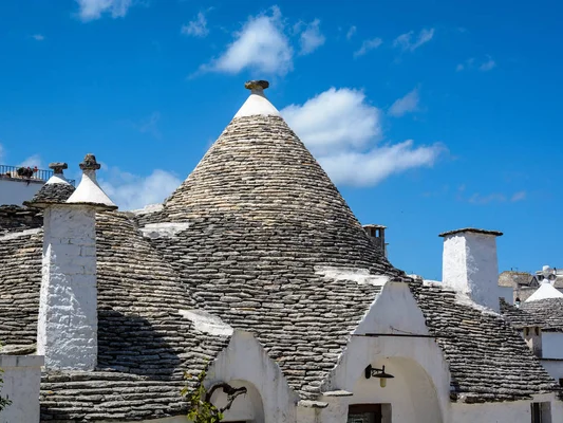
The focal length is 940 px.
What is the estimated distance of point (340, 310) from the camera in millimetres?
16157

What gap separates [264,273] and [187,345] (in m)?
3.32

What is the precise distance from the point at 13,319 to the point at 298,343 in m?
4.70

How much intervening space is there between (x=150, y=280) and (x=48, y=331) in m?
3.02

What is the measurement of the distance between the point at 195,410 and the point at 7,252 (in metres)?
5.83

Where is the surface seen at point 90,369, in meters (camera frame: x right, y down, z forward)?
(-2.67, 2.20, 13.08)

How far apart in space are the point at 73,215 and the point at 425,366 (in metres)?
6.95

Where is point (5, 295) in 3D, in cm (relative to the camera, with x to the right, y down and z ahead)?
(-424, 129, 1442)

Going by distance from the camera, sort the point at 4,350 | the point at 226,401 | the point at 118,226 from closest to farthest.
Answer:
the point at 4,350
the point at 226,401
the point at 118,226

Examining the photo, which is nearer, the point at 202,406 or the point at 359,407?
the point at 202,406

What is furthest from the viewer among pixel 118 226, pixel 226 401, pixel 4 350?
pixel 118 226

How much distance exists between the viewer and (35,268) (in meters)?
15.1

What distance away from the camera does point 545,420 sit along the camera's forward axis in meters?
19.2

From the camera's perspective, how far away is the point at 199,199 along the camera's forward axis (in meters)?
19.0

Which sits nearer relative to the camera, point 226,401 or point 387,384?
point 226,401

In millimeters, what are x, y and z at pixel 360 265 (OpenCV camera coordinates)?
(1510, 1037, 17860)

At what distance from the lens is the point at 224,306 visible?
1622cm

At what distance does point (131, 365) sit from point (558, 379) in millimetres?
20849

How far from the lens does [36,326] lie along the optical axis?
44.4 feet

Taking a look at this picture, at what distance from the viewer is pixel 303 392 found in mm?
14742

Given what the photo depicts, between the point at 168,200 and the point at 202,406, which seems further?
the point at 168,200

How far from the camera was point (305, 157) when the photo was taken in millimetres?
19875

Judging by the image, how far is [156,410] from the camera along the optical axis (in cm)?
1266
